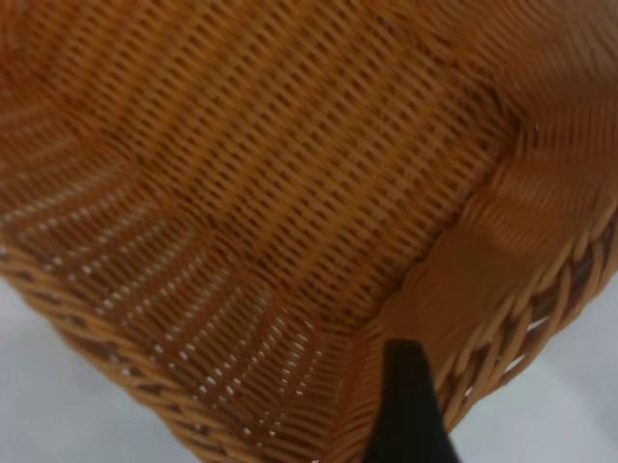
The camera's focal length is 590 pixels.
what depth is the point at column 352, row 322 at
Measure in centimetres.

26.0 centimetres

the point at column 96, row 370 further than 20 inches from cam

no

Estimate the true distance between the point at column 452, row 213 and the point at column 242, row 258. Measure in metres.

0.094 metres

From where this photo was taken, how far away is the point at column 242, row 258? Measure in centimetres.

26.5 centimetres

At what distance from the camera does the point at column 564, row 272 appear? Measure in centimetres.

17.1 centimetres

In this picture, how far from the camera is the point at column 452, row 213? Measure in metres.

0.248 metres

